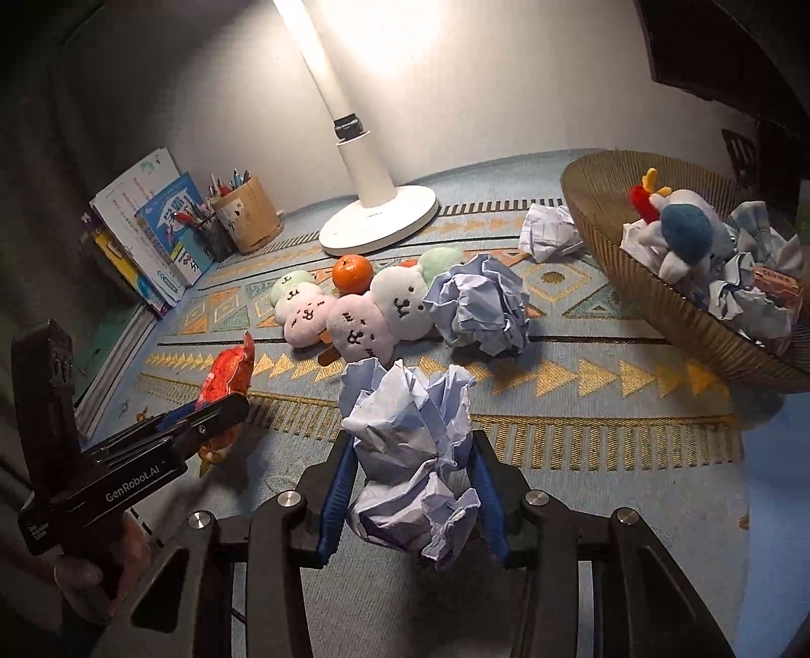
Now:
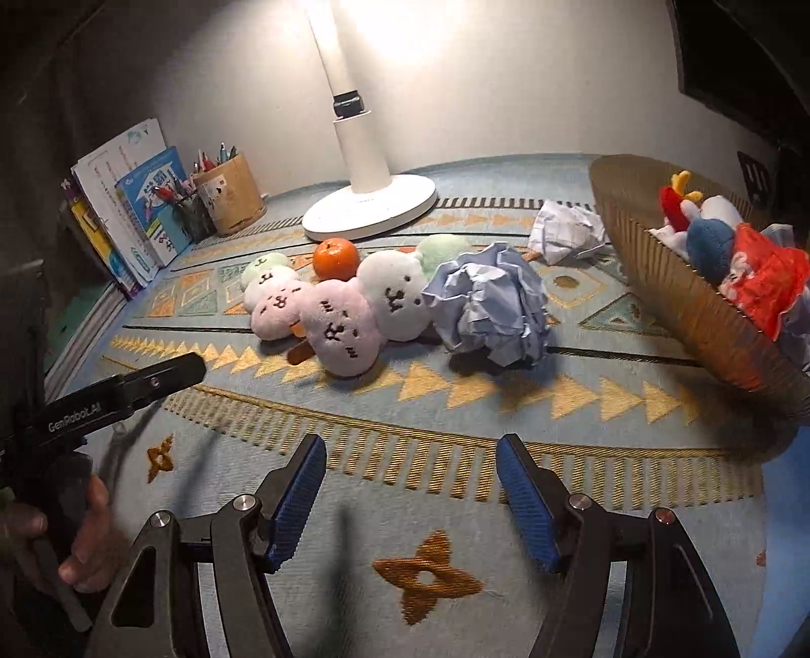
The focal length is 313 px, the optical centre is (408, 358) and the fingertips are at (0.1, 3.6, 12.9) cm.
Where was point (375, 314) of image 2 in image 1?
[387, 320]
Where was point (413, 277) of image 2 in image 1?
[416, 287]
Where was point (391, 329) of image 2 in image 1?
[401, 332]
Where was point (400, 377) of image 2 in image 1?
[412, 370]
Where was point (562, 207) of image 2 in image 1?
[549, 208]
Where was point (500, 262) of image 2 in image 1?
[484, 270]
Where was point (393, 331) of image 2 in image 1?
[403, 333]
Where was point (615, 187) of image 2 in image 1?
[595, 186]
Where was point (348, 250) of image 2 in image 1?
[362, 265]
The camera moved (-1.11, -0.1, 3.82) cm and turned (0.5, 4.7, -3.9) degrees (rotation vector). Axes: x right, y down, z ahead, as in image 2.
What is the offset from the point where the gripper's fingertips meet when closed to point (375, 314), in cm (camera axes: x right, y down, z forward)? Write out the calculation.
Same point in image 1: (387, 320)
Lens distortion: too large to triangulate
Depth by eye: about 16.7 cm
Right of the camera = (x - centre x) * depth / focal length = (375 - 408) * 16.7 / 313 = -1.8 cm
Down from the camera = (y - centre y) * depth / focal length = (314 - 358) * 16.7 / 313 = -2.3 cm
Offset = (right, down, depth) - fingertips = (-1.8, -2.3, 16.7) - (0.1, 3.6, 12.9) = (-1.9, -5.9, 3.8) cm
Between the fingers? no
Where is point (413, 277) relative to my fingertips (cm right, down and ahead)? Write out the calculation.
Same point in image 1: (416, 287)
Lens distortion: small
Corrected for the turn = (416, 287) rotated by (-0.5, -4.7, 3.9) degrees = (395, 290)
Parallax in x = 395 - 413 = -18 px
Pixels from centre = 395 - 408 = -13 px
Depth = (focal length * move right - pixels from centre * move ahead) / parallax = (313 * (-1.11) - (-13) * 3.82) / (-18) = (-347.43 - (-49.66)) / (-18) = -297.77 / (-18) = 16.5 cm
Right of the camera = (x - centre x) * depth / focal length = (413 - 408) * 16.5 / 313 = 0.3 cm
Down from the camera = (y - centre y) * depth / focal length = (277 - 358) * 16.5 / 313 = -4.3 cm
Offset = (right, down, depth) - fingertips = (0.3, -4.3, 16.5) - (0.1, 3.6, 12.9) = (0.2, -7.9, 3.6) cm
Between the fingers? no
